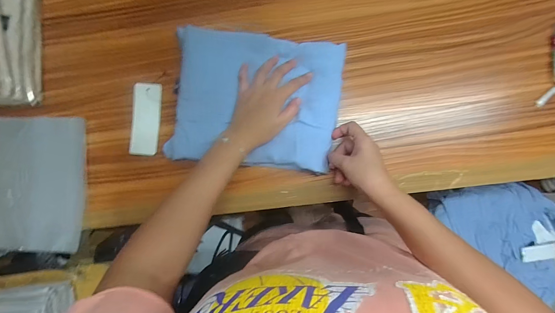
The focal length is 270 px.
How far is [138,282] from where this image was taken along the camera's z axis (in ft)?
0.857

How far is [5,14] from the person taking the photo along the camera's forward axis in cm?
42.5

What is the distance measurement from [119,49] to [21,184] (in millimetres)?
290

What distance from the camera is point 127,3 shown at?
0.571 m

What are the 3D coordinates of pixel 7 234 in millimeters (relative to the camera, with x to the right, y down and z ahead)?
(-477, 139, 479)

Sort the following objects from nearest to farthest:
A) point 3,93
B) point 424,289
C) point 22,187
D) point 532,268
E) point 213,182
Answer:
point 424,289
point 213,182
point 3,93
point 22,187
point 532,268

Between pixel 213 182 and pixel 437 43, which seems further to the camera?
pixel 437 43

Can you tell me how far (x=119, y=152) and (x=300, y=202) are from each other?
1.124ft

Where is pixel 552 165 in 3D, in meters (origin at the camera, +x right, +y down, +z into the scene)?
(0.433, 0.015, 0.427)

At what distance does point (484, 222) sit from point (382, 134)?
690mm

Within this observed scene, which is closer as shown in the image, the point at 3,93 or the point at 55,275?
the point at 3,93

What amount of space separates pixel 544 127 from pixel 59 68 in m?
0.849

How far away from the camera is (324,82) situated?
1.402 feet

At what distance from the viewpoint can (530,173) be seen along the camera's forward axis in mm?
432

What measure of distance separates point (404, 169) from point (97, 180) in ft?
1.691

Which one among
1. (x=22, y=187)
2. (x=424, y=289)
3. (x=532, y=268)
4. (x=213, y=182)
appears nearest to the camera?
(x=424, y=289)

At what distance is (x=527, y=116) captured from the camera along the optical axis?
435 millimetres

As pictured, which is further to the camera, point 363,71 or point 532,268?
point 532,268

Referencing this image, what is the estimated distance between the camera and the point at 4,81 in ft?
1.355

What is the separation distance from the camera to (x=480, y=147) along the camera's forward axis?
43.7 cm

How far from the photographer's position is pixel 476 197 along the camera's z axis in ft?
2.872

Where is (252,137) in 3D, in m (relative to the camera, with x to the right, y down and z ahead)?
(-0.036, -0.027, 0.385)

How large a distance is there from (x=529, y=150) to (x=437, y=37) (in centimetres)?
23.5
